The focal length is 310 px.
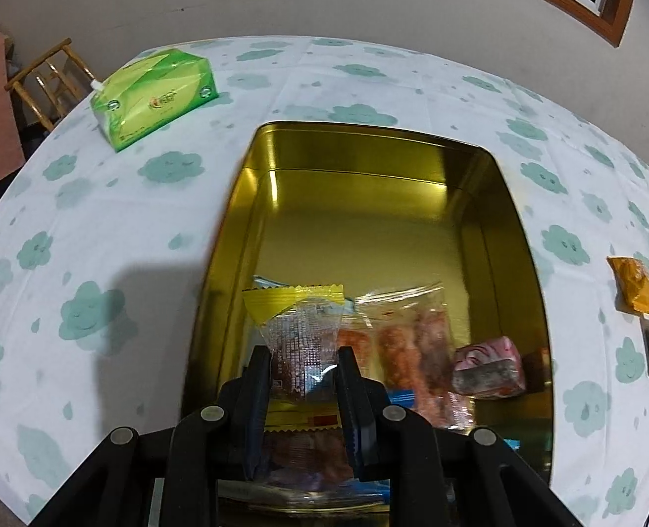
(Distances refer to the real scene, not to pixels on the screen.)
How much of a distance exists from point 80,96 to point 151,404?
1.704m

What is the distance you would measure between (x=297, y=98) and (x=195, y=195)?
0.550ft

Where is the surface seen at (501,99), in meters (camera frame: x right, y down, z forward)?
(0.266, -0.245, 0.351)

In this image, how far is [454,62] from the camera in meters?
0.408

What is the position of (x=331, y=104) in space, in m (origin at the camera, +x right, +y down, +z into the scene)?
(0.010, -0.172, 0.297)

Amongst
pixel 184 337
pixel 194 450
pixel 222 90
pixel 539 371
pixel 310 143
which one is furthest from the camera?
pixel 222 90

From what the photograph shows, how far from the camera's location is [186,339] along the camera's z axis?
16.9cm

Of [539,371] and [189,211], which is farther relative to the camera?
[189,211]

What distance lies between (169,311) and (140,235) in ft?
0.242

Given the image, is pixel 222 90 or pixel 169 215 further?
pixel 222 90

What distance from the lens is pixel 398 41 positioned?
2.856ft

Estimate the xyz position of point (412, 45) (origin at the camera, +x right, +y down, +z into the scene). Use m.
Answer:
(0.333, -0.794, 0.872)

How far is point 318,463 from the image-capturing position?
11.1 centimetres

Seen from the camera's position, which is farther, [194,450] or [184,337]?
[184,337]

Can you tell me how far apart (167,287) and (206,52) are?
1.435ft

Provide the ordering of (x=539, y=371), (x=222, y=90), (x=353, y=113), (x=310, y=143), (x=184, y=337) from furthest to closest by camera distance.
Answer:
(x=222, y=90), (x=353, y=113), (x=310, y=143), (x=184, y=337), (x=539, y=371)

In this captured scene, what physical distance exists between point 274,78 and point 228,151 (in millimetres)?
152

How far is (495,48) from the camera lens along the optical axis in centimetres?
78.3

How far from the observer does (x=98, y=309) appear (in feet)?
0.571

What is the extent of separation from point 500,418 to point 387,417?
0.129m

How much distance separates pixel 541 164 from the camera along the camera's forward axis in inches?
10.97

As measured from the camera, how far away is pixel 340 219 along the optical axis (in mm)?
216

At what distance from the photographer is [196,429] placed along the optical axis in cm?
6.5
